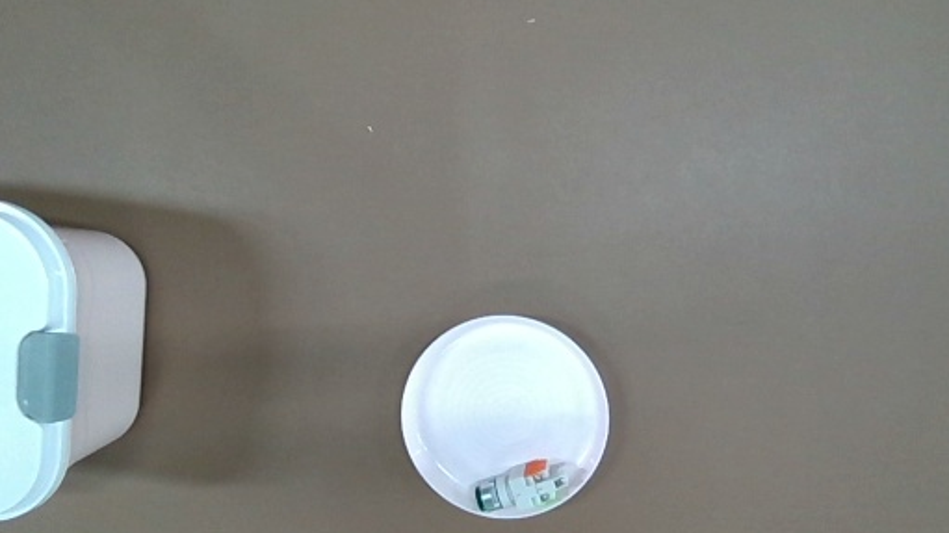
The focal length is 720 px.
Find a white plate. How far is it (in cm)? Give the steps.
Pixel: (496, 383)
Endpoints: (404, 431), (604, 392)
Size in pixels = √((604 - 404)² + (431 - 392)²) = 204 px
Real size ≈ 18.3 cm
Depth = focal length × real size / size in pixels = 720 × 18.3 / 204 = 64.6 cm
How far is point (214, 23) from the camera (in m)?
0.627
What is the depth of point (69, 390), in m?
0.521
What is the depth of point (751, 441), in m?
0.646
